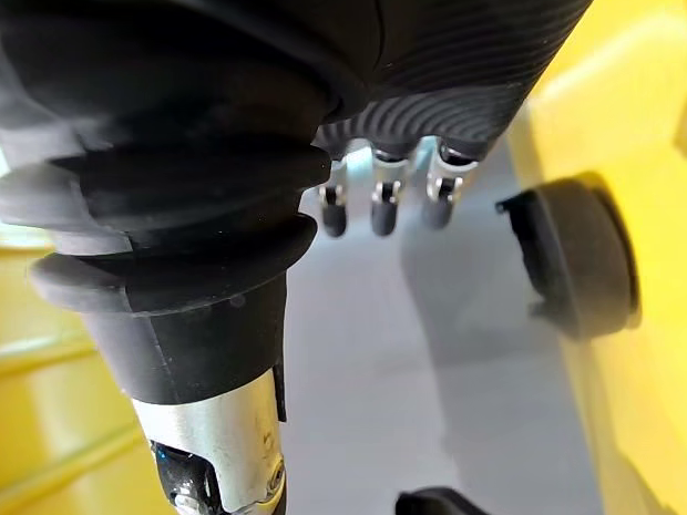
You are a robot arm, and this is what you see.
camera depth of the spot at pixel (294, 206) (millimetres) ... 72
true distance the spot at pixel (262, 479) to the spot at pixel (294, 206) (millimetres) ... 76
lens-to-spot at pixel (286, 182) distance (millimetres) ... 61
